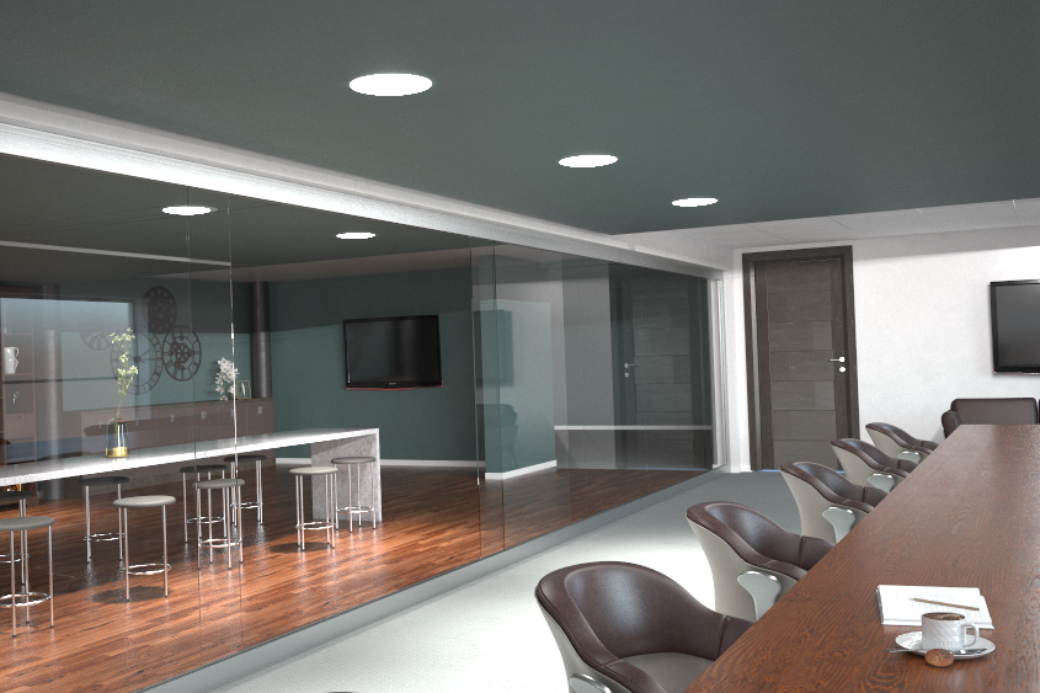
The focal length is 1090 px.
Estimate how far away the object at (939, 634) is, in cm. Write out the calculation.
Endpoints: (896, 638), (993, 644)
True span ≈ 15.6 cm
Span in pixels = sqrt((993 - 896)^2 + (644 - 638)^2) = 97 px
Distance from the camera = focal length * true span / span in pixels = 1090 * 15.6 / 97 = 175.3 cm
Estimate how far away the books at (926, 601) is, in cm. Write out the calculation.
Endpoints: (878, 604), (987, 608)
True span ≈ 20.3 cm
Span in pixels = sqrt((987 - 878)^2 + (608 - 604)^2) = 109 px
Distance from the camera = focal length * true span / span in pixels = 1090 * 20.3 / 109 = 203.0 cm
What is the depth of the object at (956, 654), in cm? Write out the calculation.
Endpoints: (886, 650), (993, 650)
True span ≈ 16.6 cm
Span in pixels = 993 - 886 = 107 px
Distance from the camera = focal length * true span / span in pixels = 1090 * 16.6 / 107 = 169.1 cm
